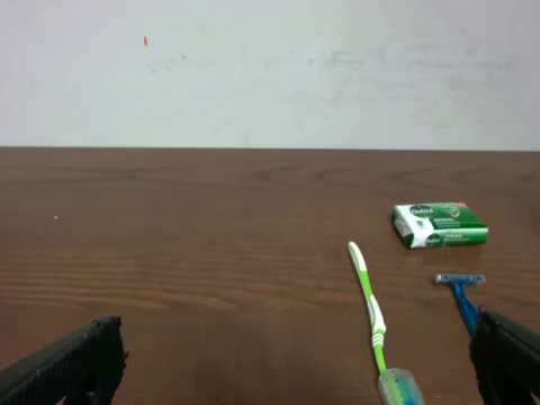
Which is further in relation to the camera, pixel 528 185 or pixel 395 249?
pixel 528 185

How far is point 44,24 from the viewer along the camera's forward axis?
0.53m

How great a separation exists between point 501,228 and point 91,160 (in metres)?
0.59

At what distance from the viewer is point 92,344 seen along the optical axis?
0.287ft

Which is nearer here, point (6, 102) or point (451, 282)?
point (451, 282)

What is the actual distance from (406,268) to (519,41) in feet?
1.34

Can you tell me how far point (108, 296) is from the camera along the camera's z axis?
0.34 meters

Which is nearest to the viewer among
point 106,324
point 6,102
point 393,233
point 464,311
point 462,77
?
point 106,324

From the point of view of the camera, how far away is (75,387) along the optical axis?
0.273 feet

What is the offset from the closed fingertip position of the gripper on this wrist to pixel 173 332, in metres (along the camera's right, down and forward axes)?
(-0.082, 0.071, 0.204)

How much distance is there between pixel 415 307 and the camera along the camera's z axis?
0.32 m

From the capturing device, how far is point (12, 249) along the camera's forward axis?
397 mm

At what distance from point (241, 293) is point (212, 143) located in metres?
0.34

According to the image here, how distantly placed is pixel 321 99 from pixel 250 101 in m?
0.11

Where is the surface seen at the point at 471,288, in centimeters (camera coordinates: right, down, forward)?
(19.1, 8.1, 33.3)

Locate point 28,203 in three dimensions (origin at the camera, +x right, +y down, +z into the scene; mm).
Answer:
(-306, 1, 478)

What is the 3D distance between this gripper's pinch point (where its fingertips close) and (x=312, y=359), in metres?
0.20

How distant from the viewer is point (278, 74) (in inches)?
21.71

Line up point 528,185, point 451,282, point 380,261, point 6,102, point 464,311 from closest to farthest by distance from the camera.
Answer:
point 464,311 → point 451,282 → point 380,261 → point 528,185 → point 6,102

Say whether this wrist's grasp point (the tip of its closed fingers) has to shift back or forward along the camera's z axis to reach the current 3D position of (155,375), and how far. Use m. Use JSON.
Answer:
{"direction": "forward", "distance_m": 0.172}

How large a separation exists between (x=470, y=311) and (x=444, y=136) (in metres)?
0.38

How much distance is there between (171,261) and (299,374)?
0.18 metres

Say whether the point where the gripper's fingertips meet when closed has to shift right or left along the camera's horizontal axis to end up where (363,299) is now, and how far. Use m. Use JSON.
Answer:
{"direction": "right", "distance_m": 0.080}

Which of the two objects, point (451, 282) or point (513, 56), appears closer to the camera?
point (451, 282)

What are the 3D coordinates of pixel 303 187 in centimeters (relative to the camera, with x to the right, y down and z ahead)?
(4.7, -2.1, 50.5)

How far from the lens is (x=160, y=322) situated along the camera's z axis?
30.9cm

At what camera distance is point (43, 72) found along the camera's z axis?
22.16 inches
